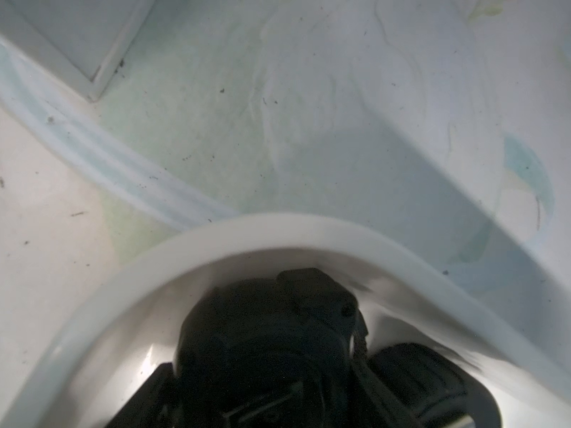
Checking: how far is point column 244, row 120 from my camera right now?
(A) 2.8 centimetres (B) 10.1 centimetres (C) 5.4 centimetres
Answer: B
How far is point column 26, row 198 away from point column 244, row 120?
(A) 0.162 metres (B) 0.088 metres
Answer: B
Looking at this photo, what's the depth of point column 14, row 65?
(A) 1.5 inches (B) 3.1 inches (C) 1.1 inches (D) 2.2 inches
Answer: B
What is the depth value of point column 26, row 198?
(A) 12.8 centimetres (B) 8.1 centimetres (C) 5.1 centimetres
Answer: B
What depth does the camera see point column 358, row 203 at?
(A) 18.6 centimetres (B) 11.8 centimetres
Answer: B
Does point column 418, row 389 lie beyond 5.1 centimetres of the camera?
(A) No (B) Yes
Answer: B
